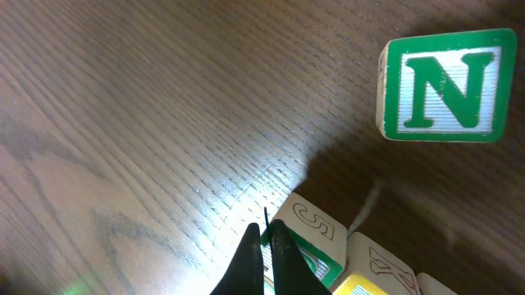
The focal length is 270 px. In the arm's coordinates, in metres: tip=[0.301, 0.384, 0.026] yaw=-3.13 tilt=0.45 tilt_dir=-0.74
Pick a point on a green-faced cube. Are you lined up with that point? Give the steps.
Green-faced cube: pixel (322, 264)
Spot straight below the gripper: (283, 211)
Gap right in the image ≈ 0.022 m
Gap up in the image ≈ -0.005 m
Image right, in the arm's axes = (cos(yaw), sin(yaw)) = (cos(-3.13), sin(-3.13)) = (-1.000, -0.012)
Image up, in the arm's axes = (-sin(yaw), cos(yaw)) = (0.012, -1.000)
Move = gap right × image right + gap up × image up = 0.022 × (-1.000, -0.012) + (-0.005) × (0.012, -1.000) = (-0.022, 0.005) m
Target = tip + move = (0.301, 0.384) + (-0.022, 0.005) = (0.279, 0.389) m
Distance to move = √((-0.022)² + 0.005²) = 0.023 m
Lined up (within 0.02 m)? 0.023 ≥ 0.02, so no
